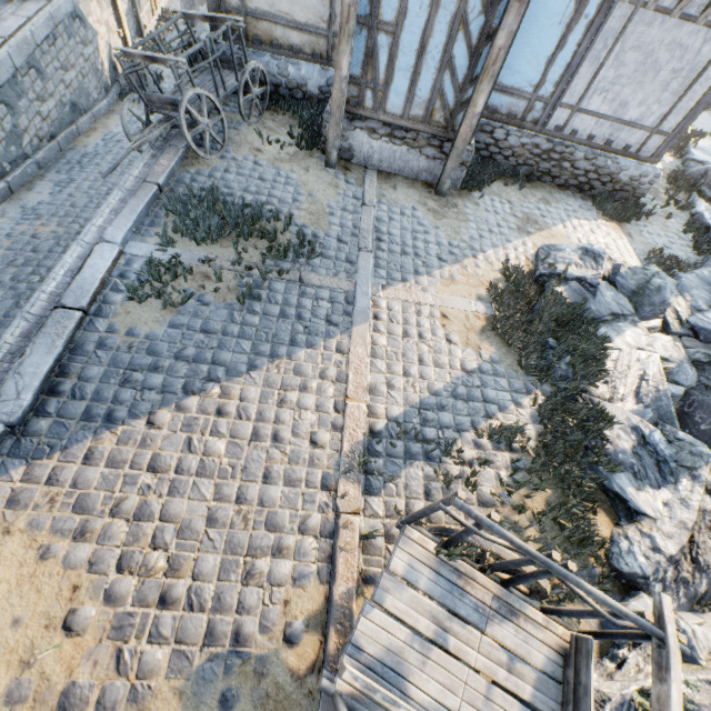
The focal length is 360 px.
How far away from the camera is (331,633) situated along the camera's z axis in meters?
3.50

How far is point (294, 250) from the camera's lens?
20.5 feet

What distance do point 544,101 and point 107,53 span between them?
15.7 m

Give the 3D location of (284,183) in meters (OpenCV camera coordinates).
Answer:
(-1.48, -3.61, 7.47)

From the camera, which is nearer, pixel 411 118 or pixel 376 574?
pixel 376 574

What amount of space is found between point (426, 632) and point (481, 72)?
27.0 ft

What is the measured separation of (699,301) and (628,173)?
384 cm

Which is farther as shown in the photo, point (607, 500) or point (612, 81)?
point (612, 81)

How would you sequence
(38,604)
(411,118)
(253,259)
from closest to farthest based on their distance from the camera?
(38,604)
(253,259)
(411,118)

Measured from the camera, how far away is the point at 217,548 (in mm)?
3773

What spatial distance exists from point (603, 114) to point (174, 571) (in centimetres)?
1178

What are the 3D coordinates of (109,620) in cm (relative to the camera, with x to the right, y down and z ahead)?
(-230, 247, 332)

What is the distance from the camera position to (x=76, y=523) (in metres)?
3.67

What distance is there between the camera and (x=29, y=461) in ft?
12.8

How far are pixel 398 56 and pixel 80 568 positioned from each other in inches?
357

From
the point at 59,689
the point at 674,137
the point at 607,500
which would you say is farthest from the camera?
the point at 674,137

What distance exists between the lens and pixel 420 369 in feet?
18.0

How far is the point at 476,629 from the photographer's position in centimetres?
312

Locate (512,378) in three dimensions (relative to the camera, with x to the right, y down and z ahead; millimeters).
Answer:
(2527, 366, 5715)

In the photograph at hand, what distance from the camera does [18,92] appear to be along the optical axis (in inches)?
349

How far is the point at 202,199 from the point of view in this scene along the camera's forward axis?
6648 mm

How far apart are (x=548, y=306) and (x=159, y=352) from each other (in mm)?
6299

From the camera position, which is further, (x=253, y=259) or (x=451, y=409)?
(x=253, y=259)
